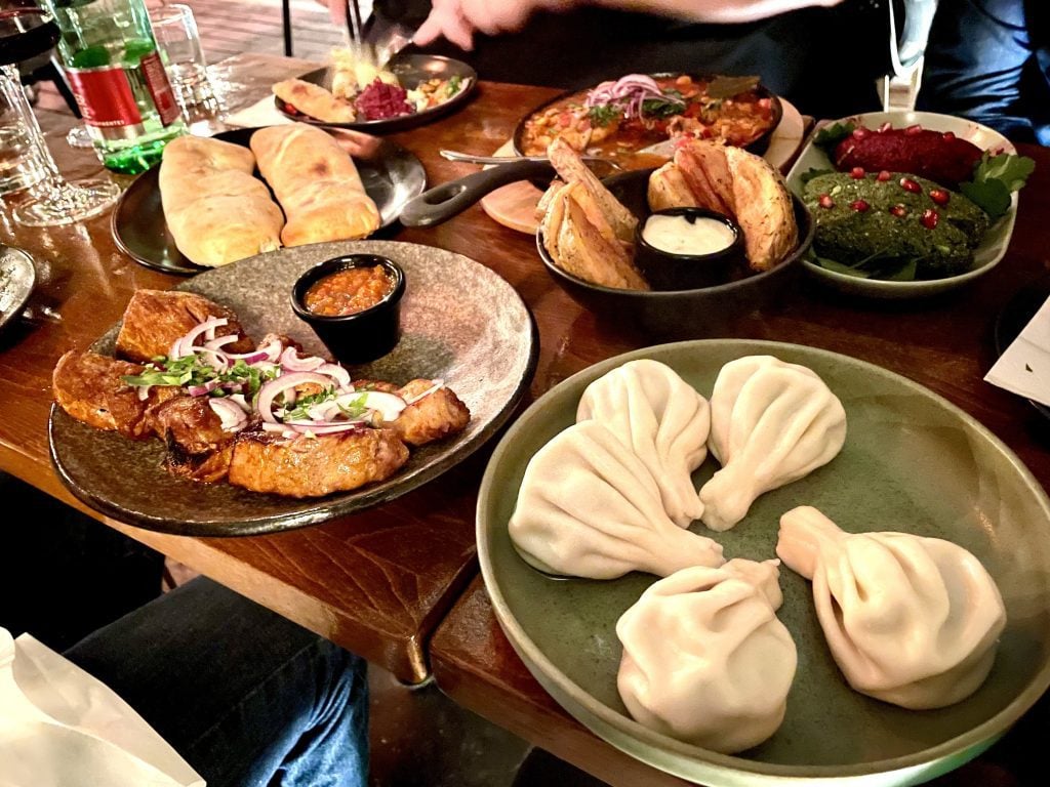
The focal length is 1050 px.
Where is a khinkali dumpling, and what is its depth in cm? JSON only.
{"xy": [897, 609], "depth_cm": 40.6}
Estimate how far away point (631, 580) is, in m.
0.45
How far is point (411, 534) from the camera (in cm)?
52.1
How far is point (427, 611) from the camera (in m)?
0.48
